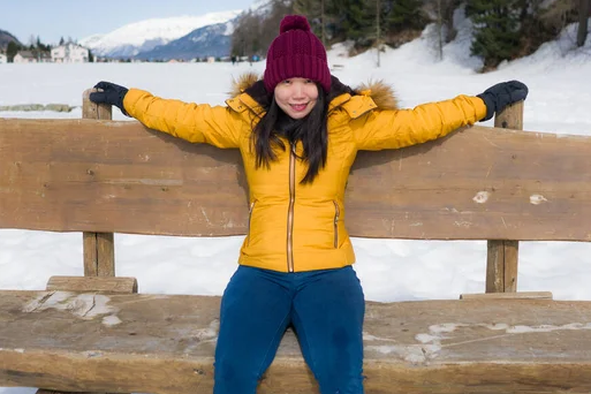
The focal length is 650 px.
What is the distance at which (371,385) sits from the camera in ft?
7.17

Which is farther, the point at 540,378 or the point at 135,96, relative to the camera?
the point at 135,96

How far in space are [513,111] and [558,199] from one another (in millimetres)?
449

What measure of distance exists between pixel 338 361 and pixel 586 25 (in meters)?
26.6

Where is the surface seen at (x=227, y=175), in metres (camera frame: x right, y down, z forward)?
(-0.31, -0.10, 3.00)

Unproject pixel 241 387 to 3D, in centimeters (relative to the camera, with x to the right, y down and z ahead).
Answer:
(-18, 63, 215)

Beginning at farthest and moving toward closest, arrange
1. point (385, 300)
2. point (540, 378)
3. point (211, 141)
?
point (385, 300), point (211, 141), point (540, 378)

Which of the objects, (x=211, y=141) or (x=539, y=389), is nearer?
(x=539, y=389)

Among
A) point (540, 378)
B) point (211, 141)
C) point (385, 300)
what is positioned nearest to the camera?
point (540, 378)

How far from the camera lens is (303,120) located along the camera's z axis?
272 cm

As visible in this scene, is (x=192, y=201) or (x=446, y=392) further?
(x=192, y=201)

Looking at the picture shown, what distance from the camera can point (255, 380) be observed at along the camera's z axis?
7.09 ft

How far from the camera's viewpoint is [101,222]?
308 cm

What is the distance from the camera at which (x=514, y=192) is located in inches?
116

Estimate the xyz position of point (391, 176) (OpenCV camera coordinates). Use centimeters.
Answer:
(43, -9, 296)

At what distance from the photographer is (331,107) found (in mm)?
2757

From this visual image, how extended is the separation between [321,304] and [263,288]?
0.25 metres

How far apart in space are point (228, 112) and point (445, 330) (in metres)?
1.26

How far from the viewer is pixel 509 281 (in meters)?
3.05

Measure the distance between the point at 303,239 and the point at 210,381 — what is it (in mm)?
682

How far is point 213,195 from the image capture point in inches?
119

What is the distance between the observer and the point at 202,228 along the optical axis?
304cm

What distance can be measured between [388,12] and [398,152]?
43391mm
